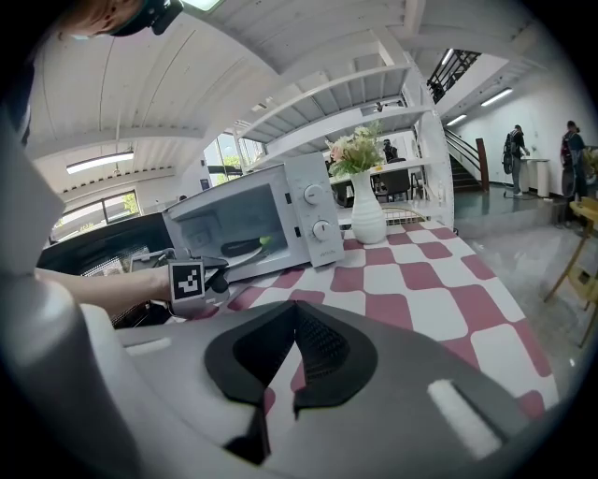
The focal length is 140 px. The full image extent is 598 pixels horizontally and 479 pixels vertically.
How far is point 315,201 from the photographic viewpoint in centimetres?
26.5

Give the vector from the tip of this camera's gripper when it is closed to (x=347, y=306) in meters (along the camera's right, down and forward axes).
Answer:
(0.083, 0.061, 0.094)

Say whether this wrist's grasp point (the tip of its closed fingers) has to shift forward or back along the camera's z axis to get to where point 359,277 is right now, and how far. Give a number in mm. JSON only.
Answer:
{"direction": "forward", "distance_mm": 152}

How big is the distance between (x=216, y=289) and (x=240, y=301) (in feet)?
0.275

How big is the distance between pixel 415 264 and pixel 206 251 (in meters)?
0.603

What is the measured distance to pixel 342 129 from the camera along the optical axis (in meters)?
1.022

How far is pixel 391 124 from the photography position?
1.000 metres

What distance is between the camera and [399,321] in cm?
14.4

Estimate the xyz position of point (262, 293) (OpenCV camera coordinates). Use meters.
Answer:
(-0.081, 0.132, 0.296)

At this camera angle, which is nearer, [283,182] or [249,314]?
[249,314]

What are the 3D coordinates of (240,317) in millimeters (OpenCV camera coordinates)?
(-35, 51, 75)

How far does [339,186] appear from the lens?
1.877 meters

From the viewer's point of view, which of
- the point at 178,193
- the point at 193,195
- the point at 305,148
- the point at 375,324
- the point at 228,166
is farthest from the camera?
the point at 228,166

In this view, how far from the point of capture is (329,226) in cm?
27.6

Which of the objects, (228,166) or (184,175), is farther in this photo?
(228,166)

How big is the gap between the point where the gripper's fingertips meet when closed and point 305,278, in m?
0.211

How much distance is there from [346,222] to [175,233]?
45.88 inches

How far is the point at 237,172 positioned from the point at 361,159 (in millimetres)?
5364

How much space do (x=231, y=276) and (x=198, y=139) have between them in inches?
131.88

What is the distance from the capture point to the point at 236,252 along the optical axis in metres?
0.382

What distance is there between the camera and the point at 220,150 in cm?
397.1

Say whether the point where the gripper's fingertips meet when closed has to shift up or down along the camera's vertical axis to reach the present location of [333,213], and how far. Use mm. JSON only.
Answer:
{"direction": "up", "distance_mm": 95}

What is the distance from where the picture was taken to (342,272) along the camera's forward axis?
0.953 feet

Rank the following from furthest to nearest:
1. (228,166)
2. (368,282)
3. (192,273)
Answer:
(228,166), (368,282), (192,273)

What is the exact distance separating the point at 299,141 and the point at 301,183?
3.981 ft

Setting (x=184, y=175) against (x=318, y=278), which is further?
(x=184, y=175)

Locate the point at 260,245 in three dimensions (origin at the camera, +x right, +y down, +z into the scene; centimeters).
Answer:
(-10.6, 3.2, 38.3)
